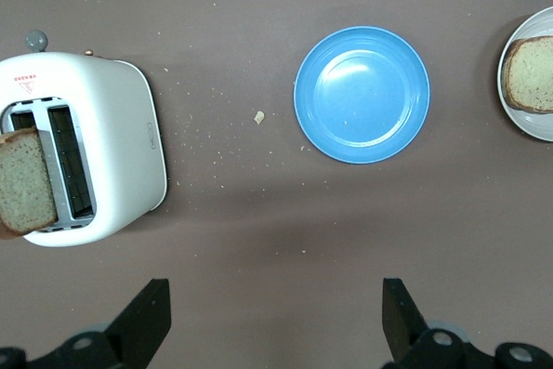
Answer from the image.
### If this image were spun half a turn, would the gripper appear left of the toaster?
yes

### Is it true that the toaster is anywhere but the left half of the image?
no

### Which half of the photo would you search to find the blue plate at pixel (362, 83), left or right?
right

